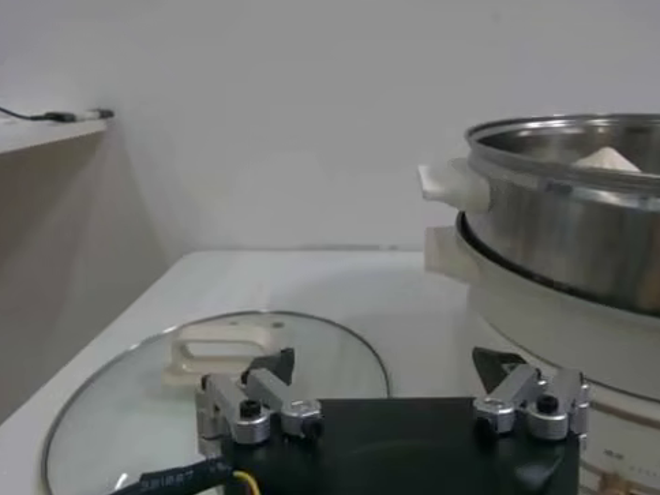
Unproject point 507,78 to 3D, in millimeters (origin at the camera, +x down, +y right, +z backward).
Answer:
(-228, 240, -587)

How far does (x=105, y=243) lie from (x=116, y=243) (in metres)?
0.02

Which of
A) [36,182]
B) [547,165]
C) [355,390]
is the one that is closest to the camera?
[547,165]

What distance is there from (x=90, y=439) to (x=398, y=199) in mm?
483

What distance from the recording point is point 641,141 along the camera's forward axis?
1.325 ft

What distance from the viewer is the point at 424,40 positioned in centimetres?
58.5

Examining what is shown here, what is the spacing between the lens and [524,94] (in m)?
0.59

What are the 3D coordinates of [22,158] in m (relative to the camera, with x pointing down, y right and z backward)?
(-0.138, -0.478, -0.729)

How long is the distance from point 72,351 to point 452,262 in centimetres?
79.9

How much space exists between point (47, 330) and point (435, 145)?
76.7cm

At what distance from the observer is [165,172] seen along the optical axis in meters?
0.71

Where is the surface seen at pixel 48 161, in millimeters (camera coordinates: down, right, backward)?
(-134, -438, -727)

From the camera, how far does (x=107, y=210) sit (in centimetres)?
74.8

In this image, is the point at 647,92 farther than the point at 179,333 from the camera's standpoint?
Yes

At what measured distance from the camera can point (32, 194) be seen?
751mm

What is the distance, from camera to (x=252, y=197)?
70.7 cm

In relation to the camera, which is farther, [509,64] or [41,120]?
[41,120]

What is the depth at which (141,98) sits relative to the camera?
0.67 metres

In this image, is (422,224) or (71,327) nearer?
(422,224)

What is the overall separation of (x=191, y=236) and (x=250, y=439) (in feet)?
2.08

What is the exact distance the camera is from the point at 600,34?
55.1cm

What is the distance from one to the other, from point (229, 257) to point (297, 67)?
0.30 meters

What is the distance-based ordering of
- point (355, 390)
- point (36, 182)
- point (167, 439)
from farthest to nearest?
point (36, 182)
point (355, 390)
point (167, 439)
